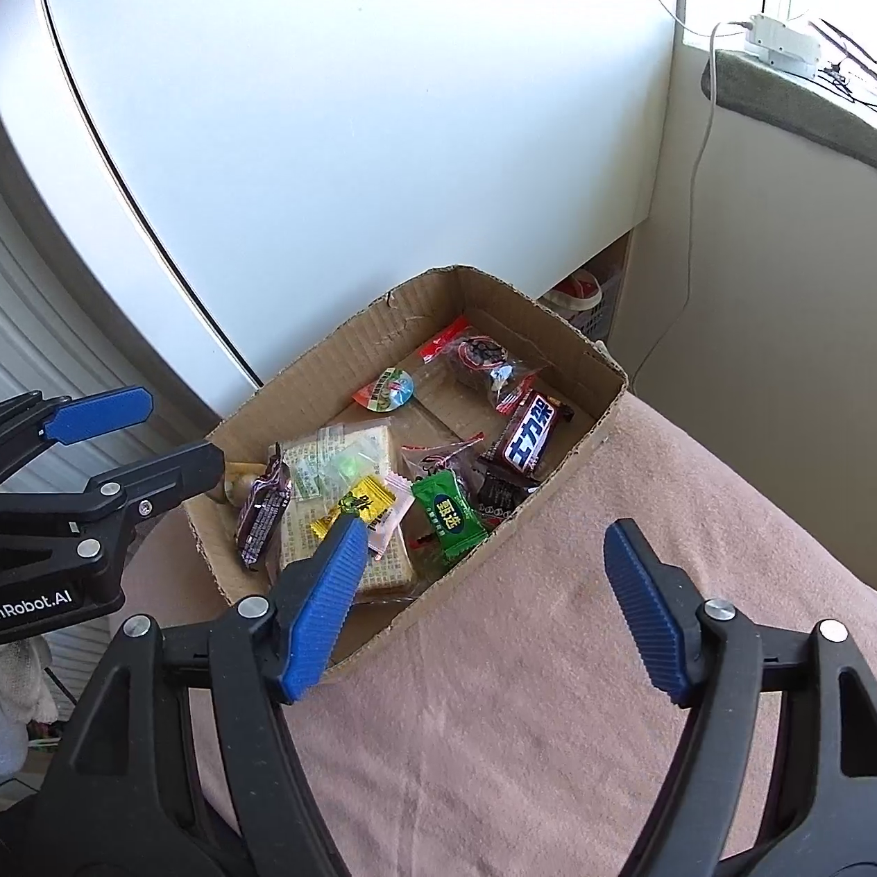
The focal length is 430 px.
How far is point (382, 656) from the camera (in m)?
0.233
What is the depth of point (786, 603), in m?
0.215
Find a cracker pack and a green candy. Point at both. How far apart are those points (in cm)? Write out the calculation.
Cracker pack: at (347, 461), depth: about 25.1 cm
Green candy: at (449, 517), depth: about 23.3 cm
Gap across the image: about 6.9 cm
Depth gap = 25.1 - 23.3 = 1.8 cm
Straight-line distance = sqrt(gap across the image^2 + depth gap^2) = sqrt(6.9^2 + 1.8^2) = 7.1 cm
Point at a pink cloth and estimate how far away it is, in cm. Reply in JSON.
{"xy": [549, 703], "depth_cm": 21.0}
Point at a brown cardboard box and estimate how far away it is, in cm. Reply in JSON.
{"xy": [584, 363], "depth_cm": 27.0}
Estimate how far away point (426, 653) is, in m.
0.232
